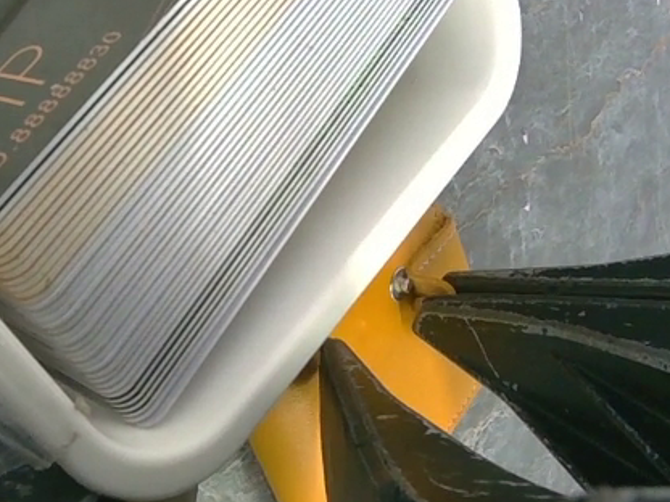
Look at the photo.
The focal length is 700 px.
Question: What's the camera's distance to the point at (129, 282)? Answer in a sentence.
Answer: The distance from the camera to the point at (129, 282) is 7.4 cm.

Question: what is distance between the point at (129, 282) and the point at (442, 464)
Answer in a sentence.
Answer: The direct distance between the point at (129, 282) and the point at (442, 464) works out to 4.2 cm.

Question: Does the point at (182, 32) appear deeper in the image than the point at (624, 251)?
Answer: nope

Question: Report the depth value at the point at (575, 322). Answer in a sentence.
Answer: The distance between the lens and the point at (575, 322) is 14.0 cm.

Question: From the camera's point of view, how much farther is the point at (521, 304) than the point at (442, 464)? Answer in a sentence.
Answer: The distance from the camera to the point at (521, 304) exceeds that to the point at (442, 464) by 6.8 cm.

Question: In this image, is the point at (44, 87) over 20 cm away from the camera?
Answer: nope

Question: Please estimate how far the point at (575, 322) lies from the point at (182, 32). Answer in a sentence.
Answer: The real-world distance between the point at (575, 322) and the point at (182, 32) is approximately 9.7 cm.

